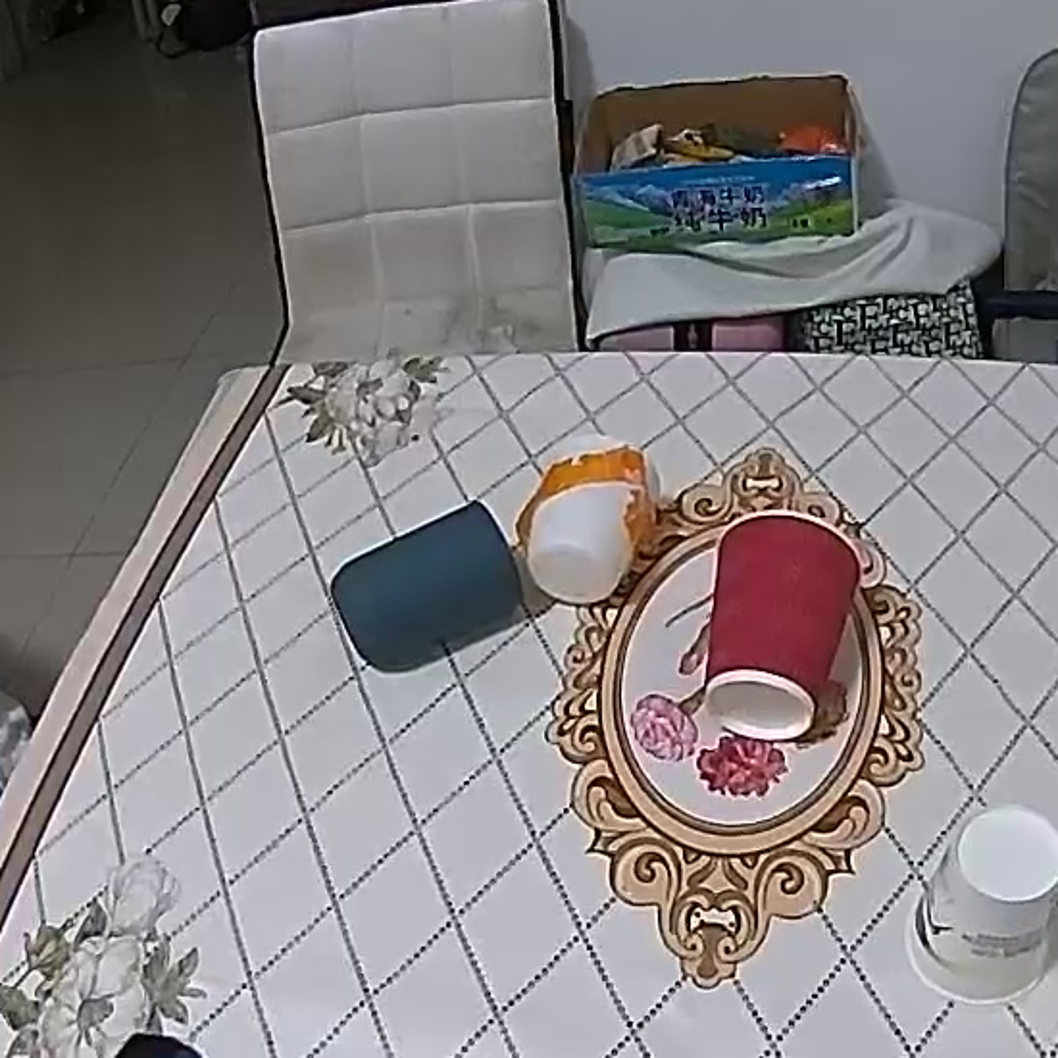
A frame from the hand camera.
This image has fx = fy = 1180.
(1) If a visual-servo error is the orange-white cup located at <585, 520>'s pixel position minus the white paper cup located at <989, 905>'s, does the x part of that error point left or right?
Solution: left
(2) Would you be wrong to say the white paper cup located at <989, 905> is in neither the centre nor the left of the picture?
Solution: no
(3) With y measured upward from the image's bottom edge, is the y of the white paper cup located at <989, 905> greater than the y of the red ribbed cup located at <774, 626>?
Solution: no
(4) In the camera image, which way does the gripper travel when it goes straight from the red ribbed cup located at <774, 626> over to the dark teal cup located at <428, 591>: right or left?
Solution: left
(5) If a cover slid in from the right edge of the image, would the dark teal cup located at <428, 591> be hidden before or after the red ribbed cup located at <774, 626>?
Solution: after
(6) To centre the box located at <720, 164> in the photo, should the box located at <720, 164> be slid left or right, as seen from the camera?
Solution: left
